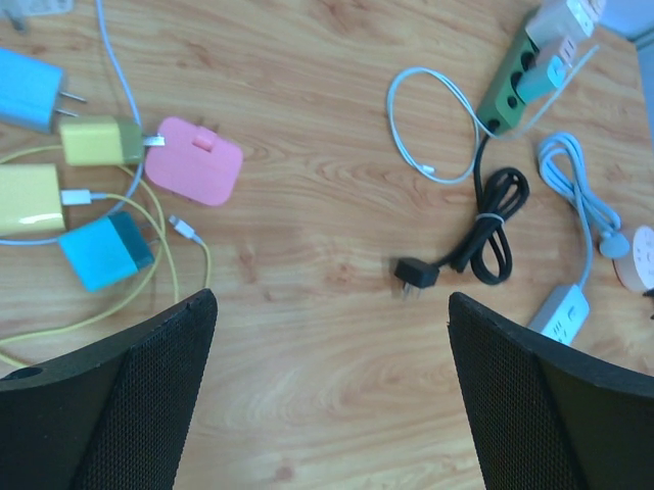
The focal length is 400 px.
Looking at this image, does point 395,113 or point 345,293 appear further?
point 395,113

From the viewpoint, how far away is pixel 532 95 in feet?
1.594

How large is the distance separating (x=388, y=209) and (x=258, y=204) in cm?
13.8

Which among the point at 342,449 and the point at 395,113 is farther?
the point at 395,113

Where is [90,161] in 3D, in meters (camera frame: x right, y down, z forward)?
(-0.153, -0.054, 0.248)

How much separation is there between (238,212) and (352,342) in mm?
153

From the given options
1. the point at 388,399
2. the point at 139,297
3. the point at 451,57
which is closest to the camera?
the point at 139,297

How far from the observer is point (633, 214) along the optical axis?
0.659m

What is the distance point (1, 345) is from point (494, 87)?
552mm

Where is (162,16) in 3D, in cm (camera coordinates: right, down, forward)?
(-13.9, -18.9, 32.1)

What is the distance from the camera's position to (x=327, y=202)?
37.2cm

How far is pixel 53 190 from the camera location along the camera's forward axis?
24.5cm

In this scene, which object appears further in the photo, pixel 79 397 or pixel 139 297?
pixel 139 297

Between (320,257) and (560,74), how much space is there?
37.2cm

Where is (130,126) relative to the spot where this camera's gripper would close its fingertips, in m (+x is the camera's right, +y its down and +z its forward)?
(-0.131, -0.100, 0.107)

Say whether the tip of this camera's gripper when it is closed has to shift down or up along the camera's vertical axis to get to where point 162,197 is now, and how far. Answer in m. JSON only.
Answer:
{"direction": "up", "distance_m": 0.059}

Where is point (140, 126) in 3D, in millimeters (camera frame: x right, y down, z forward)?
(-140, -88, 285)

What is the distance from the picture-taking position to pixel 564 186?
547 mm

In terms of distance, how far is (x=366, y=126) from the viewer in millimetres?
408

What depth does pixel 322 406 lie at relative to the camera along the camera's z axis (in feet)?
1.114

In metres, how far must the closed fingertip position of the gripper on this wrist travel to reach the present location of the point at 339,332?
0.216

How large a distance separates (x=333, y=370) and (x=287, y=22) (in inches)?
12.90

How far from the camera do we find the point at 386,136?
0.419m

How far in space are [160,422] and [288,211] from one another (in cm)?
26.1

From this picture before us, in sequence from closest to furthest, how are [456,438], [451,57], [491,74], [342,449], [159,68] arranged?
[159,68]
[342,449]
[456,438]
[451,57]
[491,74]

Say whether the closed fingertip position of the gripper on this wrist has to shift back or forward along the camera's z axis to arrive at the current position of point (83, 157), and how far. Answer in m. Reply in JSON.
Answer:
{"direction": "forward", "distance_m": 0.096}

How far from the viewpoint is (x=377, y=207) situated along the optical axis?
15.75 inches
